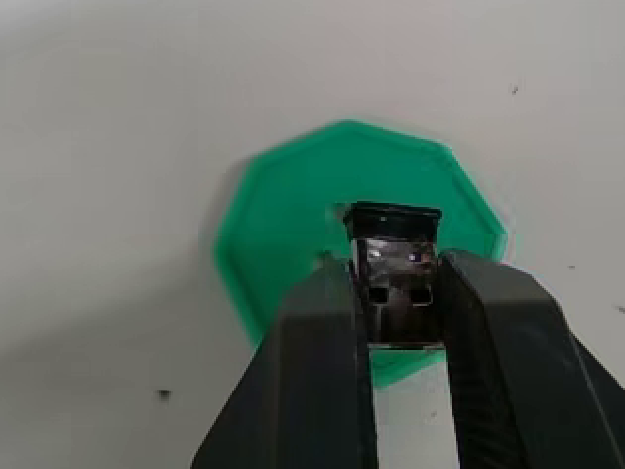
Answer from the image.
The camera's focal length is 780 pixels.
I'd like the distance from the camera to the receiver at (393, 263). (Unit: mm) Reply in plain English. -> Its depth is about 108 millimetres.
For this image, determine the depth of pixel (469, 277). (Unit: mm) Reply in plain English. -> I'd say 88 millimetres.
Less than 40 millimetres from the camera: is that where pixel (522, 458) is? Reply YES or NO. -> NO.
whats closer to the camera pixel (362, 281) or pixel (223, 428)
Reply in plain English. -> Pixel (223, 428), by the look of it.
Say whether pixel (364, 388) is located less than 37 millimetres from the camera that shot this. Reply YES or NO. -> NO.
Tell me how far into the scene pixel (250, 215) sits, measured from the camera. (Unit: mm) Reply in plain English. -> Maybe 140 millimetres.
